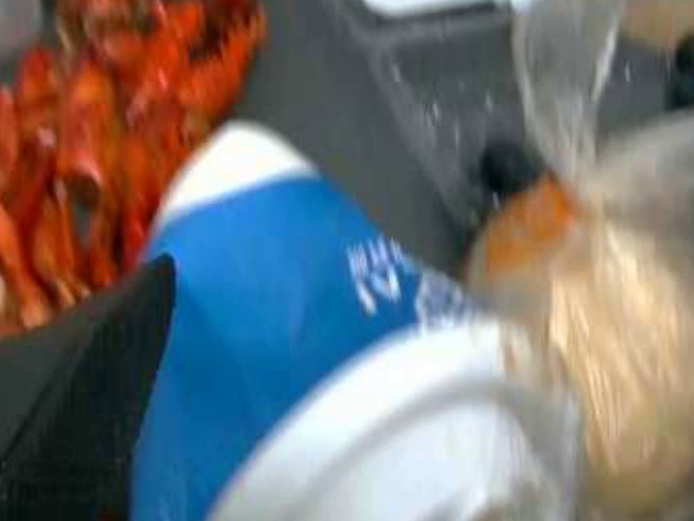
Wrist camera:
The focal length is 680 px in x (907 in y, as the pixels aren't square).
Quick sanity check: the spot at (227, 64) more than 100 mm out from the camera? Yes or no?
Yes
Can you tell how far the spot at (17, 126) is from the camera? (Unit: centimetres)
I'd say 24.5 cm.
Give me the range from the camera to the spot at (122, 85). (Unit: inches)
10.0 in from the camera.
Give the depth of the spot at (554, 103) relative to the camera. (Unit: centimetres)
Depth: 18.7 cm.
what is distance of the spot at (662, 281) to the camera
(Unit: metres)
Roughly 0.170 m.
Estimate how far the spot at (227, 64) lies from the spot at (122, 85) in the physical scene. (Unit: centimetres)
About 4.1 cm, straight-line.
